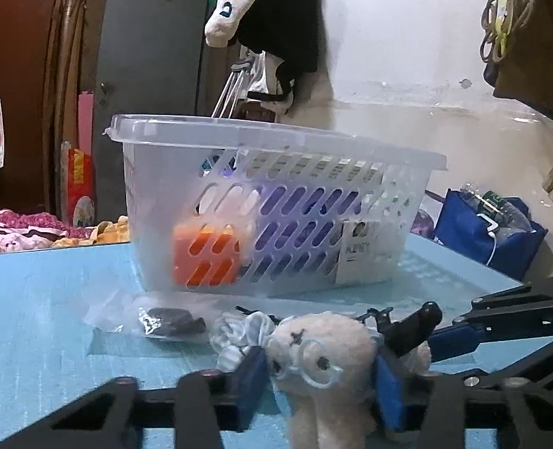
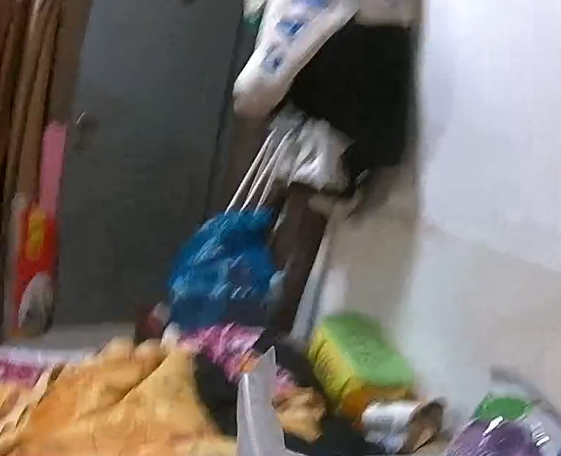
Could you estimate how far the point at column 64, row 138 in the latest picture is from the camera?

~236 centimeters

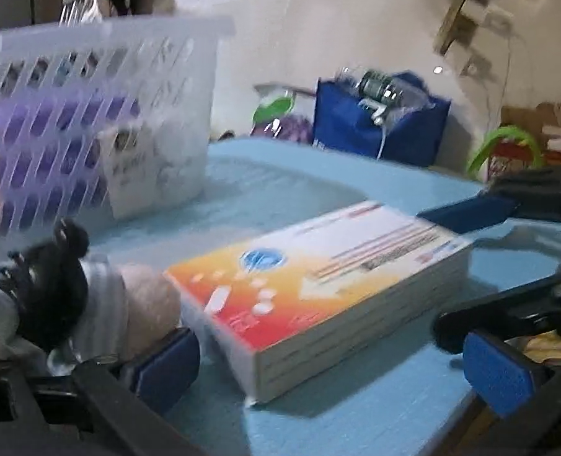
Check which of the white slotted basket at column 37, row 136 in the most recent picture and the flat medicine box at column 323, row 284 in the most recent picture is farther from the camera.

the white slotted basket

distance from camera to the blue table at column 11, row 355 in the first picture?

~19 centimeters

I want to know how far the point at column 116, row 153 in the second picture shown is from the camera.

~249 centimeters

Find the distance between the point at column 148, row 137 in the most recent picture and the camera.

~29 centimeters

